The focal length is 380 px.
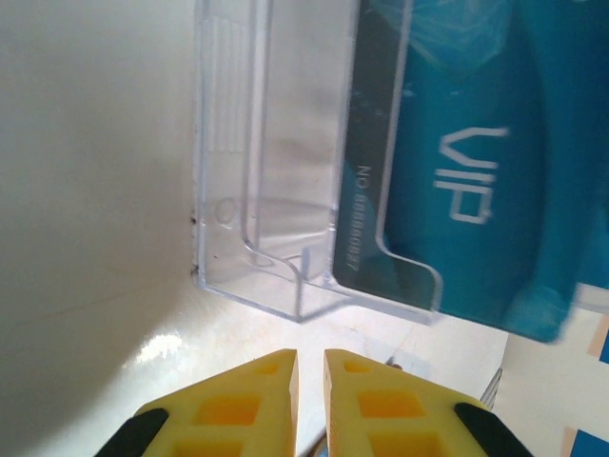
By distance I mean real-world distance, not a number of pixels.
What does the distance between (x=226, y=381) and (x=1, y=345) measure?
0.041 metres

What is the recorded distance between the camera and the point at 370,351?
19.7cm

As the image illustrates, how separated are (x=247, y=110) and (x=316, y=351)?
0.101 metres

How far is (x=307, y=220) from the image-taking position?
0.429ft

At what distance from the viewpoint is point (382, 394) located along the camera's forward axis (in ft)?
0.231

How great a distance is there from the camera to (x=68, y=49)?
65mm

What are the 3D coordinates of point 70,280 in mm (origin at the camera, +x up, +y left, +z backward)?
(-10, 47, -74)

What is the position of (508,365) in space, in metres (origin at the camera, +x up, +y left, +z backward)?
(-0.247, -0.366, -0.667)

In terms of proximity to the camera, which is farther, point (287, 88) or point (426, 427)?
point (287, 88)

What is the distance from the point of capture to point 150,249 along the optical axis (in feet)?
0.283

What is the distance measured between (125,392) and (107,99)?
0.219 ft

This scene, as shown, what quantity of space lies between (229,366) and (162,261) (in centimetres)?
4.5

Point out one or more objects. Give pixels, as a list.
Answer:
- teal credit card [457,190]

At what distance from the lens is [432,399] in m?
0.065

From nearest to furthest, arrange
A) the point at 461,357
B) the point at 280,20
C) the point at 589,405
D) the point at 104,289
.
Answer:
the point at 104,289, the point at 280,20, the point at 461,357, the point at 589,405

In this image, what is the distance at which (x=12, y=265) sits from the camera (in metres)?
0.066

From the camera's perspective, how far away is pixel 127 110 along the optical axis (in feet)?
0.248
